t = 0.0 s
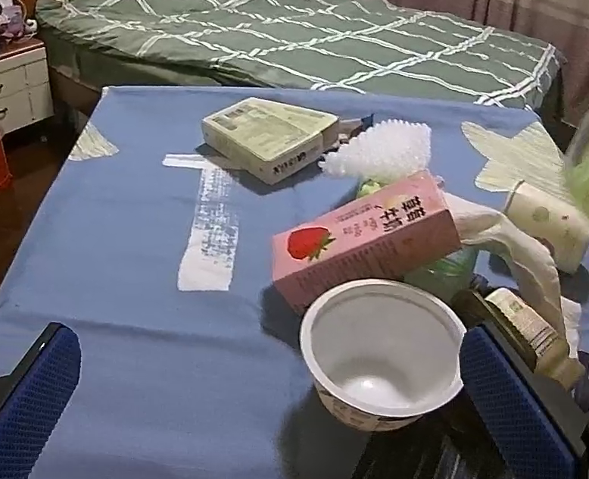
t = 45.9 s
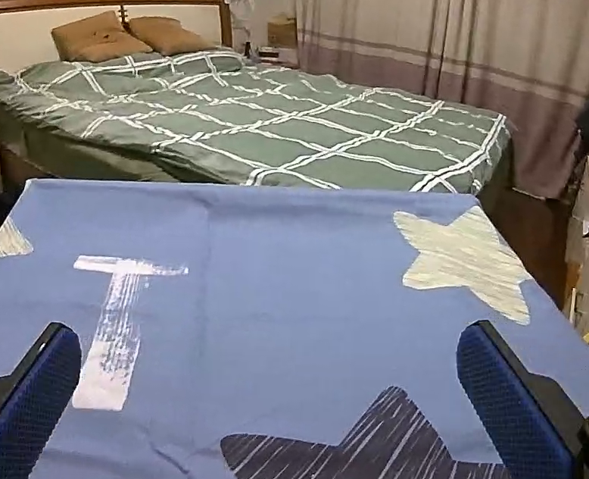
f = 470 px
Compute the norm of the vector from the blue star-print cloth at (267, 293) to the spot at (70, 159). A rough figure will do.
129cm
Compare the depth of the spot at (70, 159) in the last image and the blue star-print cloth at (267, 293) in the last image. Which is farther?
the spot at (70, 159) in the last image
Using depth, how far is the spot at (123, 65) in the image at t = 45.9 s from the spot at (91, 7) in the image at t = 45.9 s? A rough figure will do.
52cm
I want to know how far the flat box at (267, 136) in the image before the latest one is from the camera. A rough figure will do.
46cm
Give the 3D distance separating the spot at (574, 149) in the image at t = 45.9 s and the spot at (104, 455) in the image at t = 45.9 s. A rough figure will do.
314cm
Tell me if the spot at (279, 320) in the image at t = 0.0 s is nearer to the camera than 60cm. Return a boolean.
true
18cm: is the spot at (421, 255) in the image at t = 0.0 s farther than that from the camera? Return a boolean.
true
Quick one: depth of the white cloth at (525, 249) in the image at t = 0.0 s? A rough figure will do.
29cm
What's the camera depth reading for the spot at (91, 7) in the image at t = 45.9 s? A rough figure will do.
219cm
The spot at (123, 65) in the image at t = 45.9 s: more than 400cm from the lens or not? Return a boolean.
false
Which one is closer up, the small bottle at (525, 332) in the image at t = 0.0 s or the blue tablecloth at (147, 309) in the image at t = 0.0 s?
the small bottle
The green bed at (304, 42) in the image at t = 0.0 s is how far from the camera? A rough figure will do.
153cm
